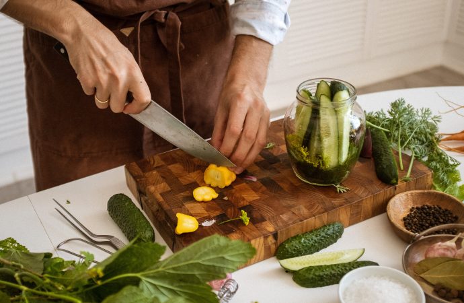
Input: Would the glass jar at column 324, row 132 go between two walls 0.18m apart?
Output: yes
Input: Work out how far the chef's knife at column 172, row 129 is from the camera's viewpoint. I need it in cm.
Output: 115.6cm
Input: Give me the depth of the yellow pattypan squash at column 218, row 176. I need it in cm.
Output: 116.6cm
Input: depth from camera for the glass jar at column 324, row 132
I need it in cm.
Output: 111.7cm
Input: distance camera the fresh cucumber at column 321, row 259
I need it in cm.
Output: 105.5cm
